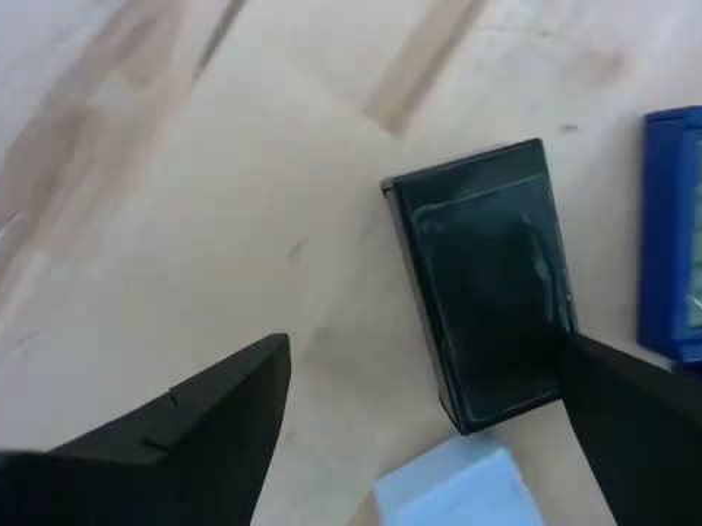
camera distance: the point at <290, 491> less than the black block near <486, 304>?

no

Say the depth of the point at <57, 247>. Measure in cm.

About 10.1 centimetres from the camera.

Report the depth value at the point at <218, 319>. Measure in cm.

Maybe 10.7 centimetres.

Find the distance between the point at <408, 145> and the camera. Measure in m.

Looks like 0.104 metres.

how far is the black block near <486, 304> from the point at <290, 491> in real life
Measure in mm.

Around 67 millimetres, point to point.

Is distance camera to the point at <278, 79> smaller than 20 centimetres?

yes

